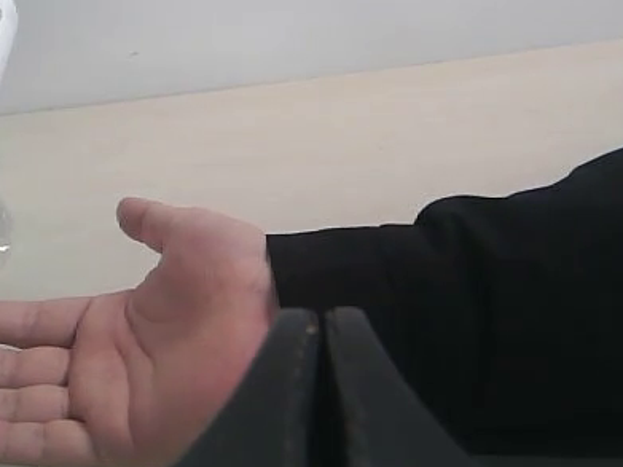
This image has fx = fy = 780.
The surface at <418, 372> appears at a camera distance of 26.8 cm.
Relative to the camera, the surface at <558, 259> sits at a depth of 27.2 cm.
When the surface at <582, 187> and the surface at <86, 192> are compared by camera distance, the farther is the surface at <86, 192>.
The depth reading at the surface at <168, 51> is 62.7 cm.
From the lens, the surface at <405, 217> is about 48.7 cm away.
